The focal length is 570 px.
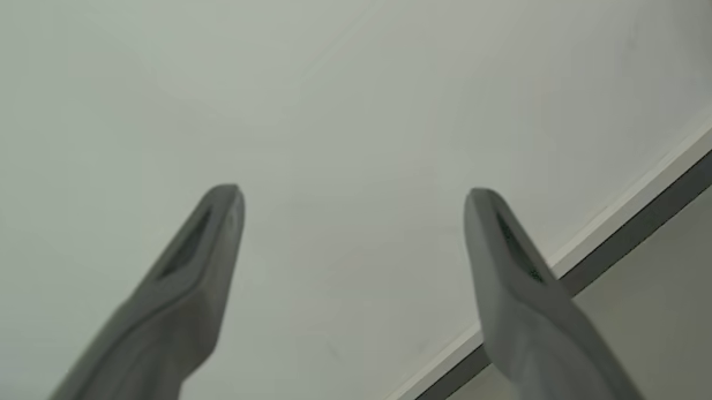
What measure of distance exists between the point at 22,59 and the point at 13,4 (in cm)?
5.9

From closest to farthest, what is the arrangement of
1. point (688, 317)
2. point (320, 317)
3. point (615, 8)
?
point (615, 8) → point (688, 317) → point (320, 317)

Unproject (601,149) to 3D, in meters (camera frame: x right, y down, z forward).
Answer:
(0.275, -0.058, 0.625)

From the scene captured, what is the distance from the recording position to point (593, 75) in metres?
0.57

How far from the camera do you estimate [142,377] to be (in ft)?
0.24

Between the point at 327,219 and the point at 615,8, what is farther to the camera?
the point at 327,219

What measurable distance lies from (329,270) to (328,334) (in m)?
0.13

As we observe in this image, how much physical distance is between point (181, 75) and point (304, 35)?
0.14 m

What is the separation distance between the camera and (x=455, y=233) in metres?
0.70

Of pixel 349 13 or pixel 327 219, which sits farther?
pixel 327 219

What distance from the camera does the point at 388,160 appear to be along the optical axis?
0.64 metres

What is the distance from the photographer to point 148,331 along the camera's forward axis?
0.08m

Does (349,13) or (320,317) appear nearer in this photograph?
(349,13)

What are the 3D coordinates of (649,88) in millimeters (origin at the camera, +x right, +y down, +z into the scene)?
(308, -119, 579)

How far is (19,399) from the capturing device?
3.024ft

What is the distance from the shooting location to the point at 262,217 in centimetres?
68.8

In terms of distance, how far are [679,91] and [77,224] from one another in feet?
2.36

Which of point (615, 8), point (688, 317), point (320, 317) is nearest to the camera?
point (615, 8)

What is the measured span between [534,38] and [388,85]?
155mm

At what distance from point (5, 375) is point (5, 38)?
586 millimetres

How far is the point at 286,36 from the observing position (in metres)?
0.55

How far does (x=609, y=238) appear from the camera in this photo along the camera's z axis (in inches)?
27.17

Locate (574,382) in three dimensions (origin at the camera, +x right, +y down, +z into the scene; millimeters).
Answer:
(26, 22, 69)
